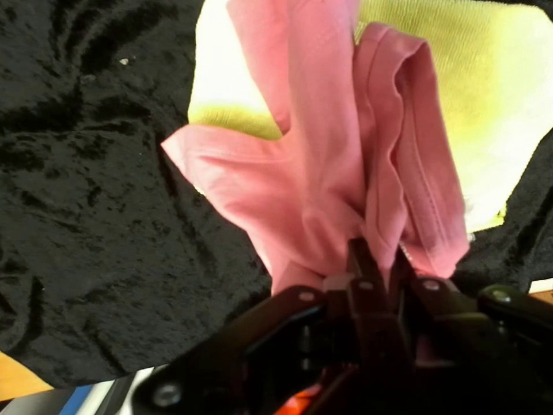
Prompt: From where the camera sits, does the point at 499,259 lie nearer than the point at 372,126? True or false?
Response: false

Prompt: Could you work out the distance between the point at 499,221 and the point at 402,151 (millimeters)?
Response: 200 millimetres

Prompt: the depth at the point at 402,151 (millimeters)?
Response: 170 millimetres

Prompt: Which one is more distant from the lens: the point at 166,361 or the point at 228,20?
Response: the point at 166,361

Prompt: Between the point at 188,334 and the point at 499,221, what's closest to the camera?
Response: the point at 499,221

